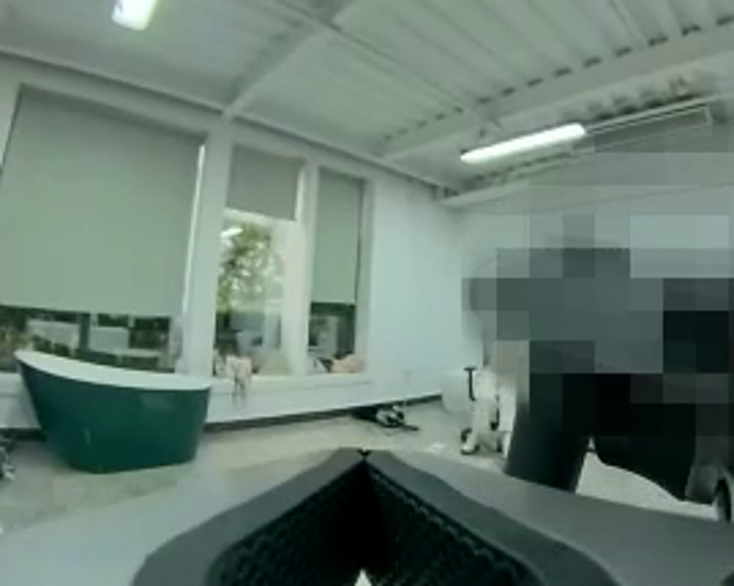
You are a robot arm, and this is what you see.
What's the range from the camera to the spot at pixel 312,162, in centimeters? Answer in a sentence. The range from the camera to the spot at pixel 312,162 is 402.1 cm.
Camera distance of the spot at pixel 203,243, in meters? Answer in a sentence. From the lens, the spot at pixel 203,243 is about 3.322 m away.
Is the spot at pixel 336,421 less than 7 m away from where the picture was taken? Yes.
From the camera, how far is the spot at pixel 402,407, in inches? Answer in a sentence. In camera coordinates, the spot at pixel 402,407 has a depth of 182.2 in.
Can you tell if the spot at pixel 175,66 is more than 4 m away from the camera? No.
